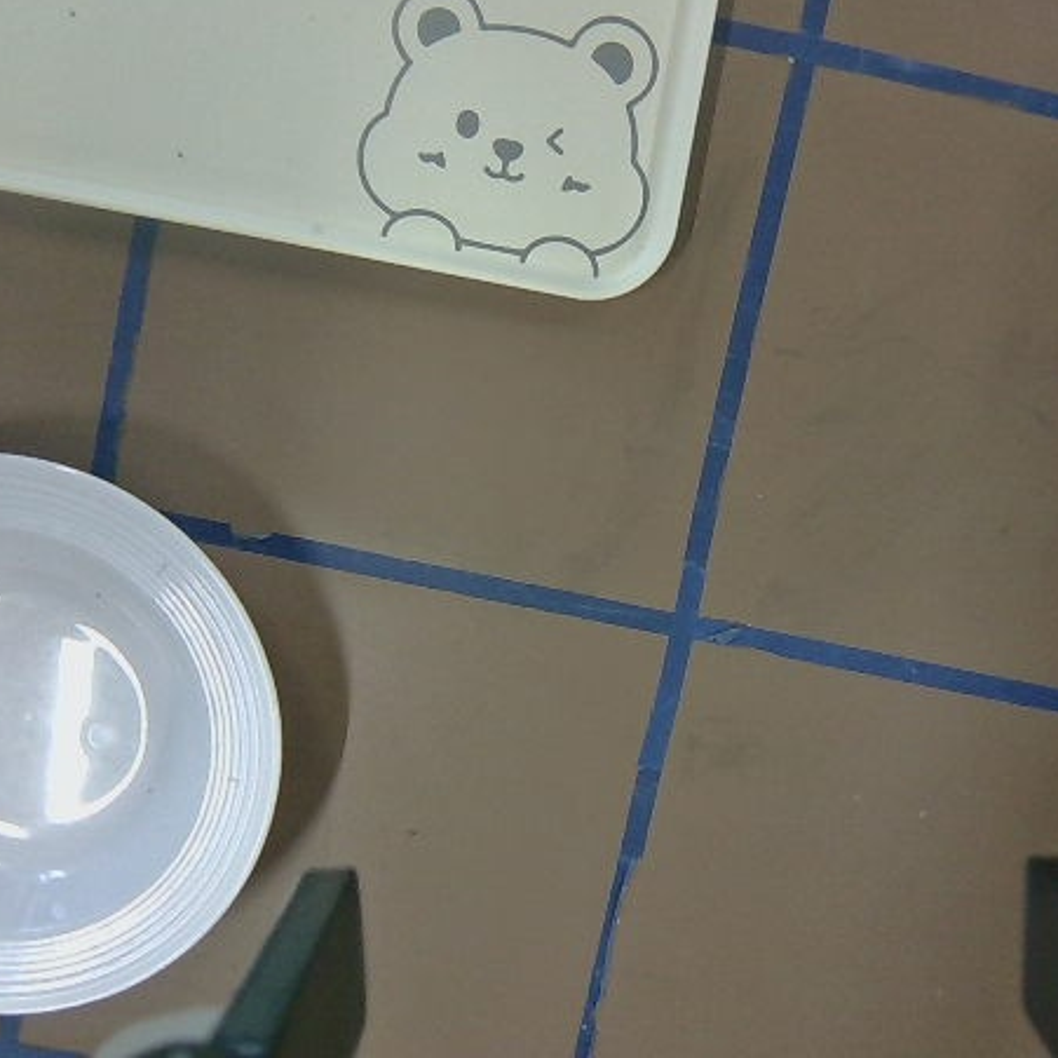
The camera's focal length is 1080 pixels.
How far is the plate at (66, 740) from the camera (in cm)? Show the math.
Real span ~ 21.5 cm
Edge pixels: (65, 468), (65, 1005)
Span in pixels = 1005 - 468 = 537 px
Distance from the camera = focal length * real span / span in pixels = 1080 * 21.5 / 537 = 43.2 cm
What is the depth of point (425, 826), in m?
0.460
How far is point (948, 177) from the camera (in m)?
0.441
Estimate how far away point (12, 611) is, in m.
0.436
